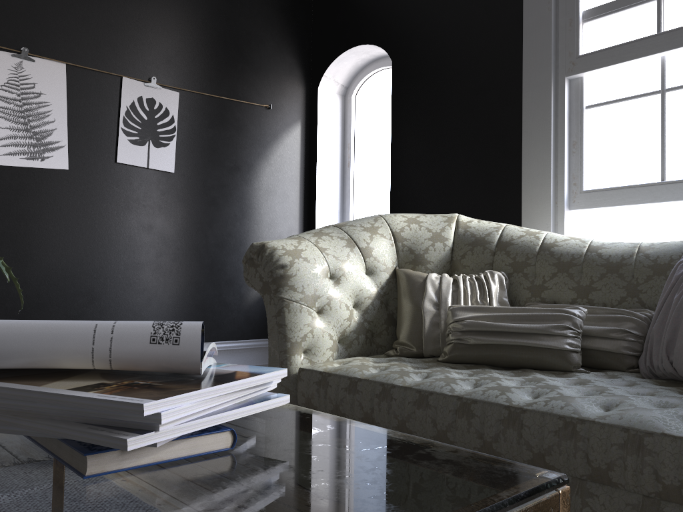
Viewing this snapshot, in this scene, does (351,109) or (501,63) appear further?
(351,109)

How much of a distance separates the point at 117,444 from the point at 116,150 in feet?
12.1

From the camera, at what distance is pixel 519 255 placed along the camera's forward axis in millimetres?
2721

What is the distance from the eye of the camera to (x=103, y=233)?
3780mm

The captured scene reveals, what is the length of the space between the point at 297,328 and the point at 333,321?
0.19 meters

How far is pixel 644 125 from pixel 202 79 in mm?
2922

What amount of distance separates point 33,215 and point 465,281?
2.56 metres

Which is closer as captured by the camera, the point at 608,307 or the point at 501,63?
the point at 608,307

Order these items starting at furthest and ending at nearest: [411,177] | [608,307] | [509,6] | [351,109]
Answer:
[351,109], [411,177], [509,6], [608,307]

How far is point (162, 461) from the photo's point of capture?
59cm

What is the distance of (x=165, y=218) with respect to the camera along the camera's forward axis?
407 cm

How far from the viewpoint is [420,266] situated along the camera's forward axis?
2.85 meters

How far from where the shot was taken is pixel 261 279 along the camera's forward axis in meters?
2.55

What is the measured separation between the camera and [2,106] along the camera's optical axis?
3.40m

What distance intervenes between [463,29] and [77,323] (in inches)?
148

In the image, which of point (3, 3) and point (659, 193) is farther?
point (3, 3)

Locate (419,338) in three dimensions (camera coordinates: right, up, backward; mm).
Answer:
(331, -298, -2500)

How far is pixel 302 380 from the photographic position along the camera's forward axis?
2349 mm

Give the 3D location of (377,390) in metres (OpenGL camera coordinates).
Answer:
(0.12, -0.42, -2.05)

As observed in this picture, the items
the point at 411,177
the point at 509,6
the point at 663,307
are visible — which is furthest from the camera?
the point at 411,177

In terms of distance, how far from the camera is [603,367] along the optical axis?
7.19ft

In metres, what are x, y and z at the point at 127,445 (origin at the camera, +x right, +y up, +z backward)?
(-0.19, -0.15, -0.51)

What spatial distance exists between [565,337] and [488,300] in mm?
464
